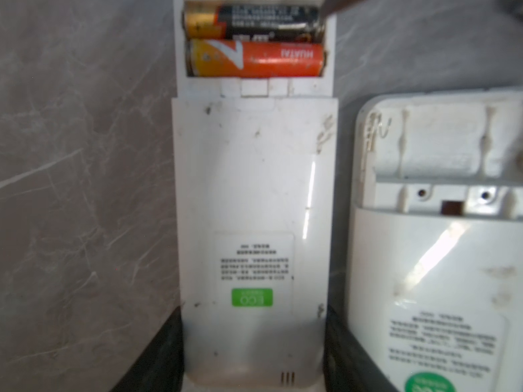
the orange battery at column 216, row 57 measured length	0.045 m
